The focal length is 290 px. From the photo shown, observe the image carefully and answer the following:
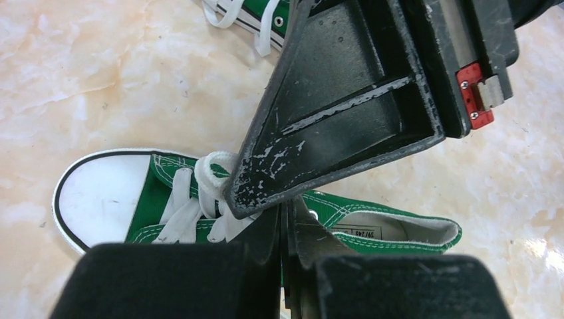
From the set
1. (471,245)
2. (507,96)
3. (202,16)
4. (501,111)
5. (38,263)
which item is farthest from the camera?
(501,111)

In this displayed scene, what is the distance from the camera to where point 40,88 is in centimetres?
23.3

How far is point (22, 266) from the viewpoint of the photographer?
0.19 m

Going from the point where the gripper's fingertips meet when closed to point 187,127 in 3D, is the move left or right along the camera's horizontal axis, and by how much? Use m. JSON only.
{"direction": "left", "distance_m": 0.086}

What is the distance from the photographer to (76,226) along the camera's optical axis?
0.20m

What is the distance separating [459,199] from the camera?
282 millimetres

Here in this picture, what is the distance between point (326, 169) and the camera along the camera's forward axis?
10.9 cm

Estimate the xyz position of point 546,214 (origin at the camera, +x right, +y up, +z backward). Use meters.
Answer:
(0.273, -0.057, -0.298)

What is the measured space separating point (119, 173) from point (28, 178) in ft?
0.20

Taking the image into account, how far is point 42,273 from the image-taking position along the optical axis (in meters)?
0.19

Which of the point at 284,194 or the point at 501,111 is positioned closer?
the point at 284,194

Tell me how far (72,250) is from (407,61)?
0.23 m

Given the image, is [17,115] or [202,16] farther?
[202,16]

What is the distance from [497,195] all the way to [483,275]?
0.33 metres

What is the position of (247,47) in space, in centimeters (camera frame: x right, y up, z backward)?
(-4.0, 11.5, -29.4)

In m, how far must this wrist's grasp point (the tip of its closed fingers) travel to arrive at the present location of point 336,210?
0.08

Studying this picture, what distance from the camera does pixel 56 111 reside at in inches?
9.04

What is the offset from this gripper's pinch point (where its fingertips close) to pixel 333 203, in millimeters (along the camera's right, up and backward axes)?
(37, -15, -75)

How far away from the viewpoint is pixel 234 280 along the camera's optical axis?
1.23 inches

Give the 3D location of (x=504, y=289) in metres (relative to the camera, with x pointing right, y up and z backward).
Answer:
(0.197, -0.117, -0.256)

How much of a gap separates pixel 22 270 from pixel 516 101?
1.673 ft

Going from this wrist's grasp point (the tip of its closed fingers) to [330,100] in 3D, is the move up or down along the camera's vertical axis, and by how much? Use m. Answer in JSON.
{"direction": "up", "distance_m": 0.041}

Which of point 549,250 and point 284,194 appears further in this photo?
point 549,250

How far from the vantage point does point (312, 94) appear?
102 mm

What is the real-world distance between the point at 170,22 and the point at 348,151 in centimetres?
26.2

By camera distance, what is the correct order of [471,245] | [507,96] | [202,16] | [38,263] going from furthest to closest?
[202,16], [471,245], [38,263], [507,96]

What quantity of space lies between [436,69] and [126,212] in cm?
21.9
